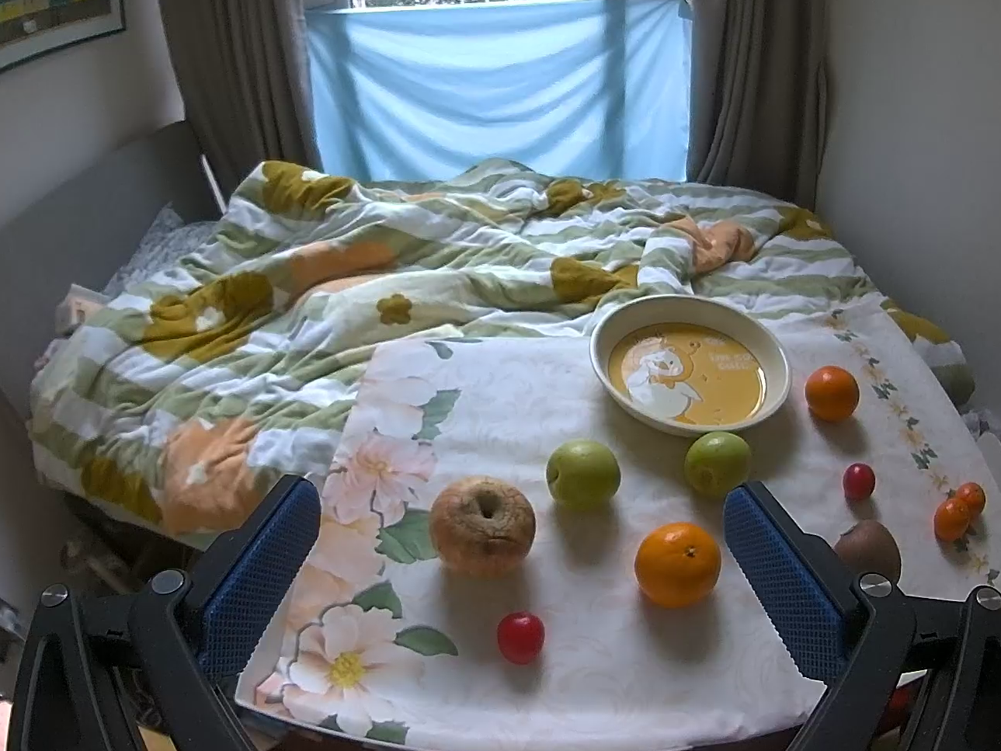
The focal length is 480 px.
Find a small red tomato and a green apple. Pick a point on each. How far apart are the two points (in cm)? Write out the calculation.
Small red tomato: pixel (520, 634), depth ~ 25.4 cm
Green apple: pixel (581, 473), depth ~ 32.7 cm
Gap across the image ~ 9.7 cm
Depth gap = 32.7 - 25.4 = 7.3 cm
Straight-line distance = sqrt(gap across the image**2 + depth gap**2) = sqrt(9.7**2 + 7.3**2) = 12.1 cm
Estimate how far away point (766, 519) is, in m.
0.092
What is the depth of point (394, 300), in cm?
85.5
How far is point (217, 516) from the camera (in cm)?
58.6
